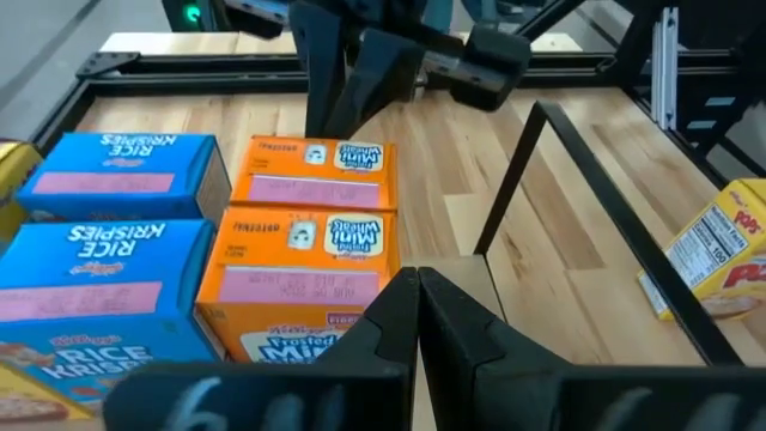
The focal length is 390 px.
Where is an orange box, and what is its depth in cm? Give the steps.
Pixel: (315, 172)
Edges: (239, 170), (396, 176)
Apparent size = sqrt((396 - 239)^2 + (176 - 170)^2) = 157 px
Real size: about 6.9 cm
Depth = focal length * real size / apparent size = 390 * 6.9 / 157 = 17.1 cm
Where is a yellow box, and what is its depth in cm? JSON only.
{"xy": [716, 252], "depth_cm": 26.8}
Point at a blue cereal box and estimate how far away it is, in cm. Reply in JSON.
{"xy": [99, 280], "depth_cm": 13.2}
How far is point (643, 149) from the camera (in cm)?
47.7
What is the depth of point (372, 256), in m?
0.145
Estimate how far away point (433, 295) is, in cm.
8.5
